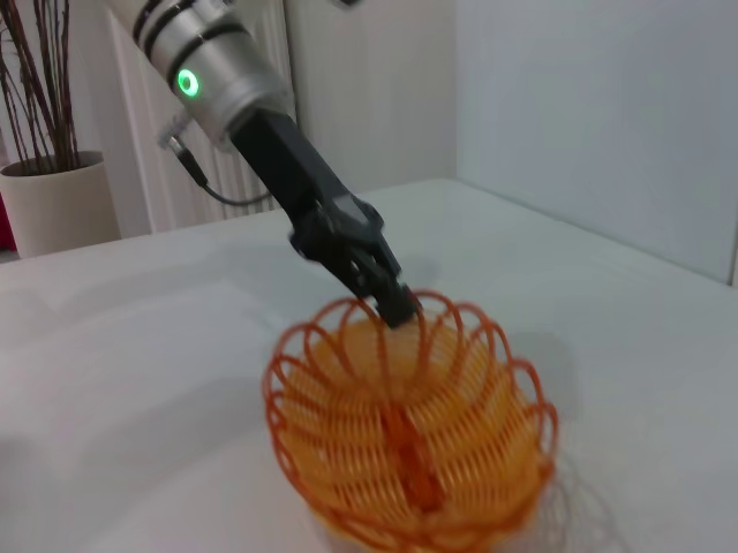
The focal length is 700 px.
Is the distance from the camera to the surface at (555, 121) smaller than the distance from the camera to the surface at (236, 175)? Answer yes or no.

yes

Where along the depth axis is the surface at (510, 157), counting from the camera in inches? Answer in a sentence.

The distance between the lens and the surface at (510, 157) is 31.3 inches.

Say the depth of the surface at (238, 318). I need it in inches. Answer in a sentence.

In camera coordinates, the surface at (238, 318) has a depth of 22.2 inches.

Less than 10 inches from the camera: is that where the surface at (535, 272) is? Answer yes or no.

no

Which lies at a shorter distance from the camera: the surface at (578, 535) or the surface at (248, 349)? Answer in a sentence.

Weighing the surface at (578, 535) against the surface at (248, 349) for camera distance, the nearer is the surface at (578, 535).

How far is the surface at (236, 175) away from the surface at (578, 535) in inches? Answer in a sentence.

distance from the surface at (236, 175) to the surface at (578, 535) is roughly 53.8 inches

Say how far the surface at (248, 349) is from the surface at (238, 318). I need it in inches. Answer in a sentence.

As the crow flies, the surface at (248, 349) to the surface at (238, 318) is 2.2 inches.

